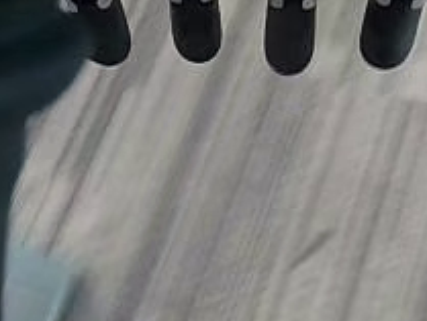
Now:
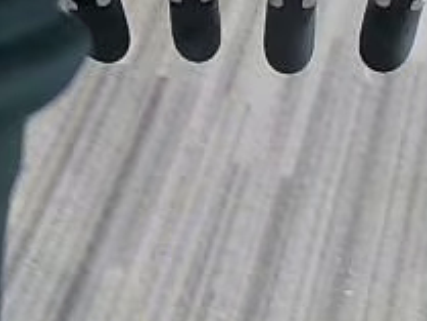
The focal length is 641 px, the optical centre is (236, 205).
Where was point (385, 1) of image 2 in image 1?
on the gripper
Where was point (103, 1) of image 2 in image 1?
on the gripper
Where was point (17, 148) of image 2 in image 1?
on the gripper
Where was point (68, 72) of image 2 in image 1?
on the gripper
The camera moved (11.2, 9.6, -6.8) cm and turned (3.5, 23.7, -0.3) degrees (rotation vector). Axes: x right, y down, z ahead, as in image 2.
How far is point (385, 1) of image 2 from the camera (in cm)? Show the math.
Same point in image 1: it moves with the camera, so can't triangulate
Estimated depth ≈ 15.6 cm
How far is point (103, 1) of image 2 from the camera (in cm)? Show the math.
Same point in image 1: it moves with the camera, so can't triangulate
Estimated depth ≈ 14.8 cm
